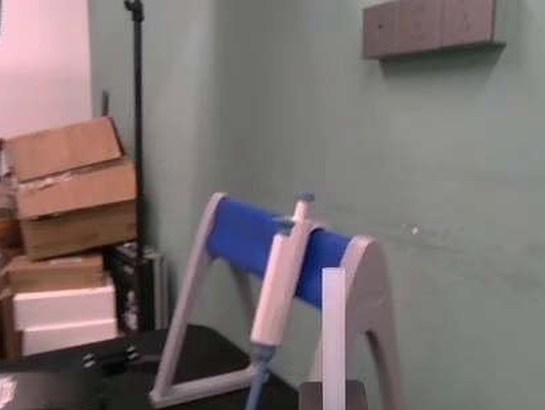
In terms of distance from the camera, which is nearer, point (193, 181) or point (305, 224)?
point (305, 224)

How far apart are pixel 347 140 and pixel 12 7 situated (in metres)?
2.086

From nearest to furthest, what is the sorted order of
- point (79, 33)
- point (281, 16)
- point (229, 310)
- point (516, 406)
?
point (516, 406)
point (281, 16)
point (229, 310)
point (79, 33)

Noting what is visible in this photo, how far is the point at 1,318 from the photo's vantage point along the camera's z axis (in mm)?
2124

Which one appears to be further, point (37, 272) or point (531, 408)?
point (37, 272)

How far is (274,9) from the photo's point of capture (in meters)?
1.199

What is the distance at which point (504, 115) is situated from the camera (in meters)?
0.726

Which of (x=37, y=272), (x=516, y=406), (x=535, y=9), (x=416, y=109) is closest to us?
(x=535, y=9)

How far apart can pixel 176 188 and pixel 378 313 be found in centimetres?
137.7

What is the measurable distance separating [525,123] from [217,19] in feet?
3.191

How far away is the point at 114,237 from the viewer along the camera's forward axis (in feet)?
6.388

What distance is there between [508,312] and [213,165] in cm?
96.8

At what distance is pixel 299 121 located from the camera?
44.95 inches

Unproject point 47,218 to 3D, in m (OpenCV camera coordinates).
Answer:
(-0.769, 0.048, 1.825)

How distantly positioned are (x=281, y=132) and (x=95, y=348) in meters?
0.613

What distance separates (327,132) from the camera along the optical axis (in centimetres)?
106.2

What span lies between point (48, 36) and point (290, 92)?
1.823 meters

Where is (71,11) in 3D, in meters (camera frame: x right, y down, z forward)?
(-0.960, -0.925, 2.548)

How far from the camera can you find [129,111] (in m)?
2.179

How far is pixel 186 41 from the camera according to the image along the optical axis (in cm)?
161.6

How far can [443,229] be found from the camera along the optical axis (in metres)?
0.825

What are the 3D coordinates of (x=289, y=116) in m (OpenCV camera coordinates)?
(0.038, -0.198, 1.176)

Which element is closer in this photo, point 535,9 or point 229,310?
point 535,9
